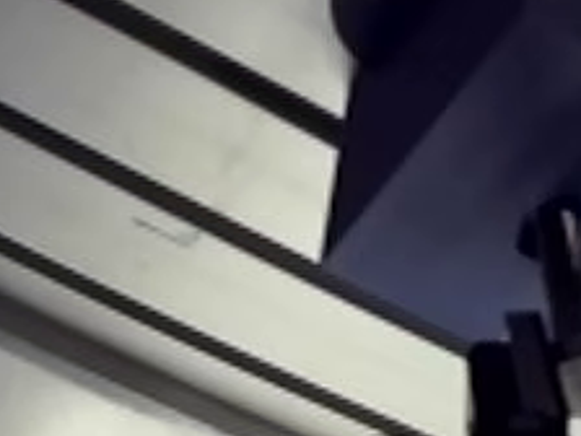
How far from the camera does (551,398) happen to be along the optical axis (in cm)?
14.0

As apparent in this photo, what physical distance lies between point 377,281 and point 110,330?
154mm

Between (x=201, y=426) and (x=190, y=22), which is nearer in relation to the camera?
(x=190, y=22)

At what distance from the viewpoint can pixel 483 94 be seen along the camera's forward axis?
18.1cm

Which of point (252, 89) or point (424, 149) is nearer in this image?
point (424, 149)

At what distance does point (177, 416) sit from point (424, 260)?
0.554 feet

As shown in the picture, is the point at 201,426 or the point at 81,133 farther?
the point at 201,426

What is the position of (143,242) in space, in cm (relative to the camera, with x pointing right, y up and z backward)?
(-4.6, -0.8, -31.2)

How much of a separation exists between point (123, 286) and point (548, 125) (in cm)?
18.0

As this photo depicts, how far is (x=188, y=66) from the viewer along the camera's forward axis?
0.270 m

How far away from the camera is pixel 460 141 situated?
0.188 m

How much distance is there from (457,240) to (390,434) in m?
0.172

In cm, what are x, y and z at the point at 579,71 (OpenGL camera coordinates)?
(5.2, 2.7, -17.5)

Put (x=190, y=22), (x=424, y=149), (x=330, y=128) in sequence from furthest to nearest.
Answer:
(x=330, y=128), (x=190, y=22), (x=424, y=149)

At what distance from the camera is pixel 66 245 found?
31.7 centimetres

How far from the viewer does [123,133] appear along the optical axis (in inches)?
11.25

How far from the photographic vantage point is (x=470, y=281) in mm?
210

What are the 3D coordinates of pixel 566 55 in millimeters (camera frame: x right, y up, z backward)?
(49, 30, -174)

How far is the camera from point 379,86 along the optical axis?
235mm

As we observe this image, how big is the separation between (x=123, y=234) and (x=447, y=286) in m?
0.132

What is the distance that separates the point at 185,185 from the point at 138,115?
0.027 metres

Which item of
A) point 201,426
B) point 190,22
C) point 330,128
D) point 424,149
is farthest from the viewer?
point 201,426

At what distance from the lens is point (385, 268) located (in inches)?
8.30
